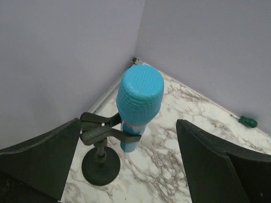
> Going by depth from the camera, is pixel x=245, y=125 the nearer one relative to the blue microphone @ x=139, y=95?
No
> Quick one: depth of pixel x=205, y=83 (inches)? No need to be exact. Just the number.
25
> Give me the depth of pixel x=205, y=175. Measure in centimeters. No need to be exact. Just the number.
9
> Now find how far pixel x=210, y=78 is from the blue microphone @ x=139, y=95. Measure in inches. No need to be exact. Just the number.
22
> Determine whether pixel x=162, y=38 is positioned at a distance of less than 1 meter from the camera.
Yes
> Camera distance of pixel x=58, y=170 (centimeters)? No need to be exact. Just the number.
11
